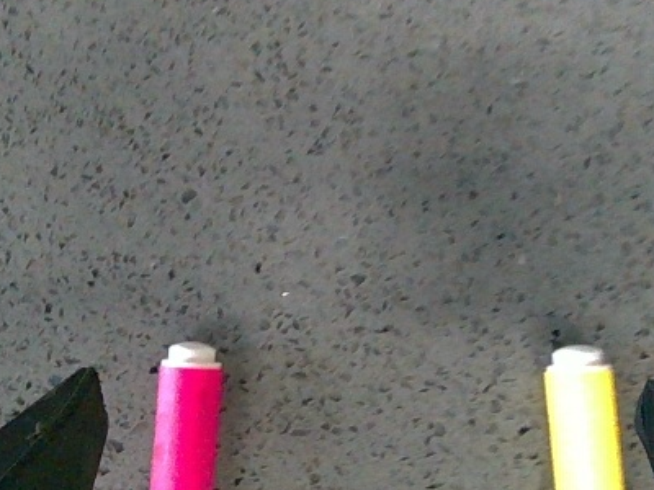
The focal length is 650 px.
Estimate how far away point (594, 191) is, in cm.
17.1
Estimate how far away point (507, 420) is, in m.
0.162
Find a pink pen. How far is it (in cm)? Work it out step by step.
Position in the image: (192, 371)
Edge pixels: (151, 484), (211, 489)
Span in pixels = sqrt((211 - 151)**2 + (489 - 484)**2) = 60 px
True span ~ 1.4 cm
Distance from the camera = focal length * true span / span in pixels = 650 * 1.4 / 60 = 15.2 cm
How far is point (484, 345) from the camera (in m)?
0.166
